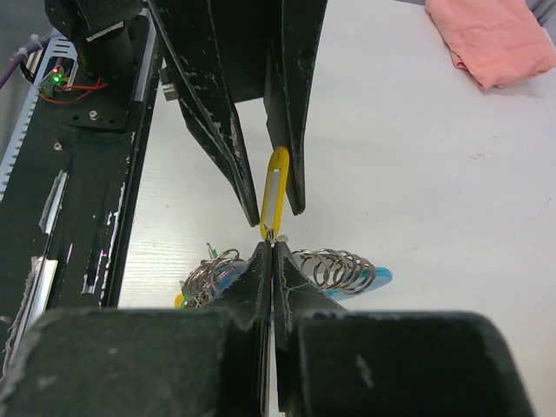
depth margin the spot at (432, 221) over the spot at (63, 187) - 0.069 m
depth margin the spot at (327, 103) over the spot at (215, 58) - 0.339 m
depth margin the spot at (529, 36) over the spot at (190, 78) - 0.391 m
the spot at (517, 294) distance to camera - 0.402 m
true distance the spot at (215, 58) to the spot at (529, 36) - 0.613 m
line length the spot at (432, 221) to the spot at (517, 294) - 0.130 m
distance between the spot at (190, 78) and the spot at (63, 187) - 0.291 m
